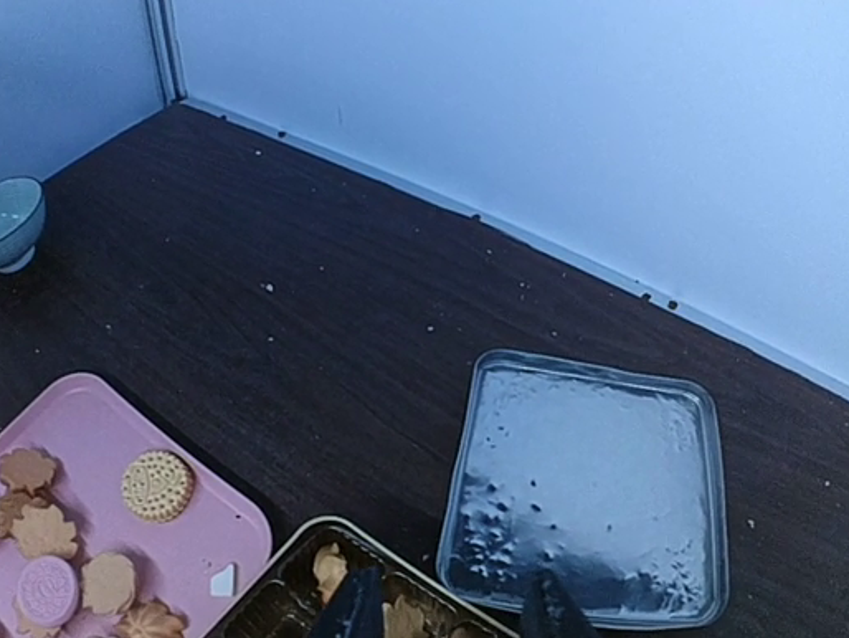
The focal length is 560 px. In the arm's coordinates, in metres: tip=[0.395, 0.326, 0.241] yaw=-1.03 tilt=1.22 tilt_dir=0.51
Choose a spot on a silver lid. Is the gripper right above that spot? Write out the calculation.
Silver lid: pixel (583, 480)
Where the gripper would land: below the picture
Gap right in the picture ≈ 0.104 m
Gap up in the picture ≈ 0.137 m
Picture right, in the arm's axes = (cos(yaw), sin(yaw)) = (cos(-1.03), sin(-1.03)) = (0.515, -0.857)
Picture up, in the arm's axes = (-sin(yaw), cos(yaw)) = (0.857, 0.515)
Move = gap right · picture right + gap up · picture up = 0.104 · (0.515, -0.857) + 0.137 · (0.857, 0.515) = (0.171, -0.019) m
Goal = tip + move = (0.395, 0.326) + (0.171, -0.019) = (0.566, 0.307) m
Length of the move = √(0.171² + (-0.019)²) = 0.172 m
Lined up (within 0.02 m)? 0.172 ≥ 0.02, so no
